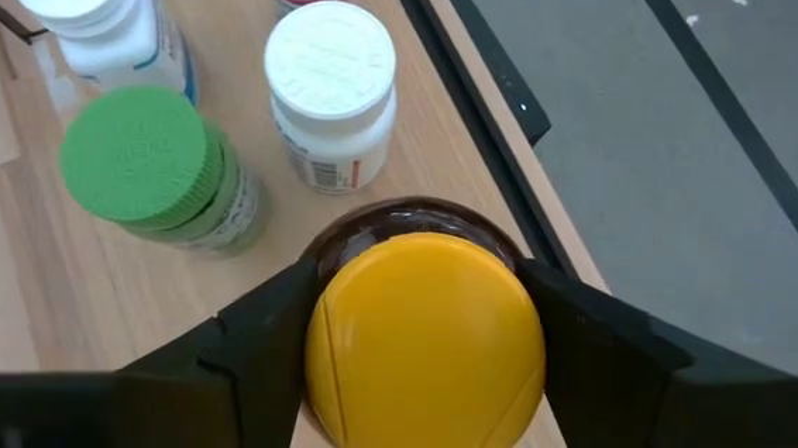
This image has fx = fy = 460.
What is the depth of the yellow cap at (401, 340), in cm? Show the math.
Physical size ≈ 4.4 cm
Edges: (306, 340), (543, 340)
Size in pixels = 543 - 306 = 237 px
Depth = focal length × physical size / size in pixels = 460 × 4.4 / 237 = 8.5 cm
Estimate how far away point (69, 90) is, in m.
0.244
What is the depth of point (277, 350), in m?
0.075
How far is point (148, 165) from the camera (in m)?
0.138
